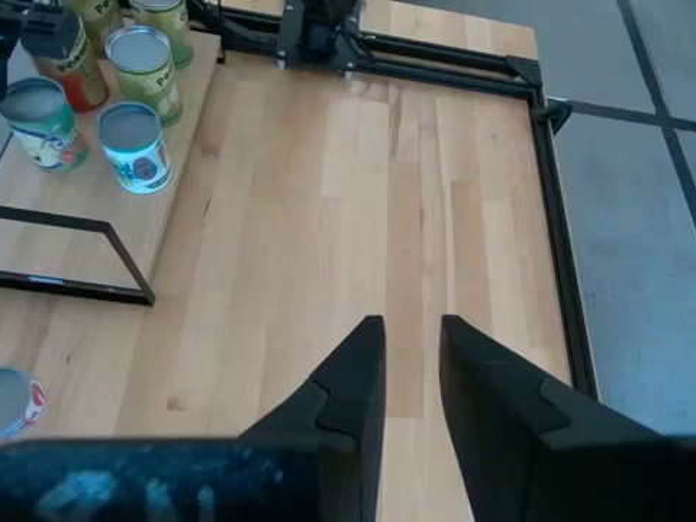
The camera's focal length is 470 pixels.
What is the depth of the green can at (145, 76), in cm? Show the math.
Actual size ≈ 5.9 cm
Edge pixels: (119, 82), (173, 70)
Size in the image = √((173 − 119)² + (82 − 70)²) = 55 px
Depth = focal length × actual size / size in the image = 470 × 5.9 / 55 = 50.4 cm
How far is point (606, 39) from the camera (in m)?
2.35
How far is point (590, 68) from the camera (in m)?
2.22
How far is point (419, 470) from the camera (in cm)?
51.5
